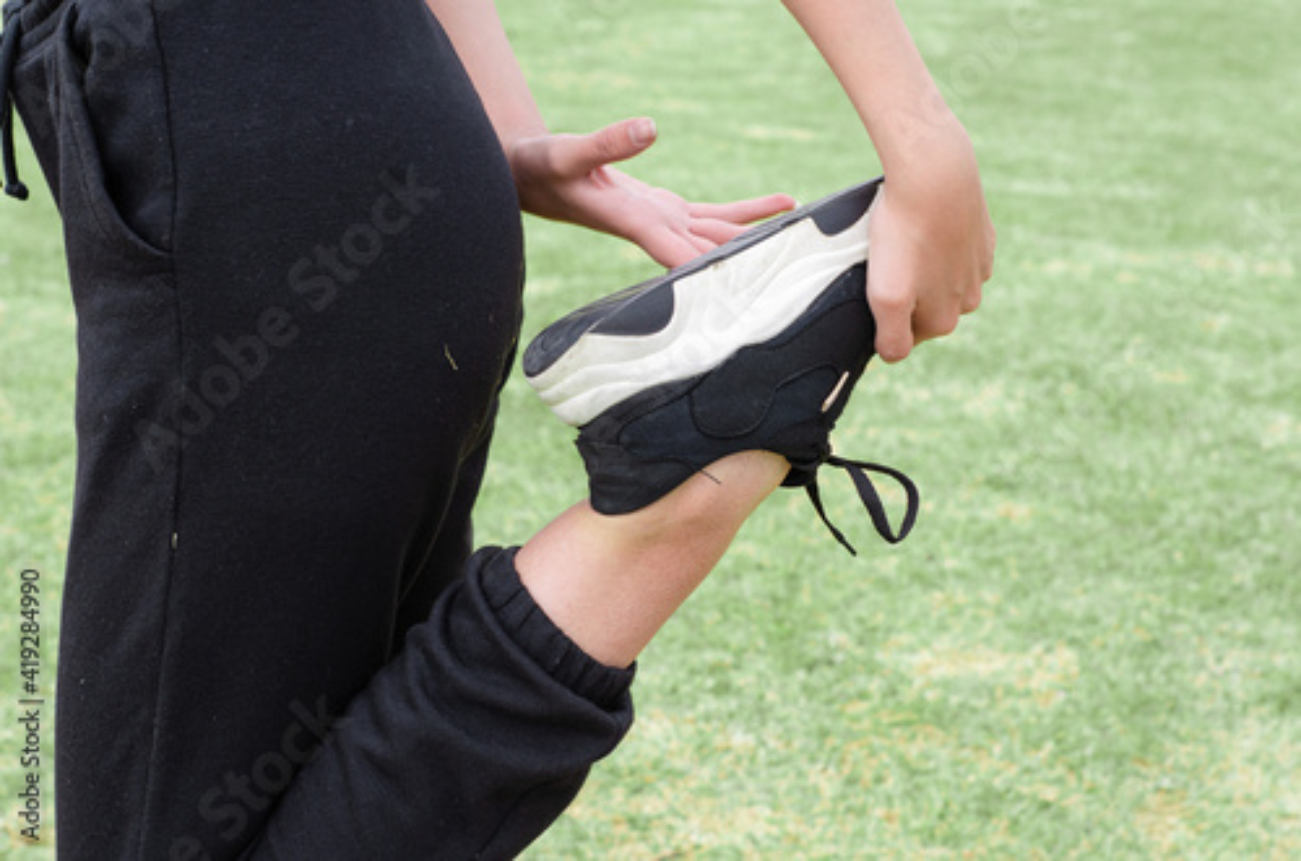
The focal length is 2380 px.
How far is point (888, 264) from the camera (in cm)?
131.8
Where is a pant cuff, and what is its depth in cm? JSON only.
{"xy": [547, 635], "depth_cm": 134.7}
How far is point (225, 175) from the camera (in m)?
1.279
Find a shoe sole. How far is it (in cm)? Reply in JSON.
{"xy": [698, 308], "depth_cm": 135.7}
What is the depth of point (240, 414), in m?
1.317
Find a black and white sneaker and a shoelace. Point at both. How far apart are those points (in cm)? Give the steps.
Black and white sneaker: pixel (722, 362), depth ≈ 133.7 cm
Shoelace: pixel (867, 500), depth ≈ 145.0 cm
Gap in the image plane ≈ 12.2 cm
Depth gap = 145.0 − 133.7 = 11.3 cm
Distance = √(gap in the image plane² + depth gap²) = √(12.2² + 11.3²) = 16.6 cm
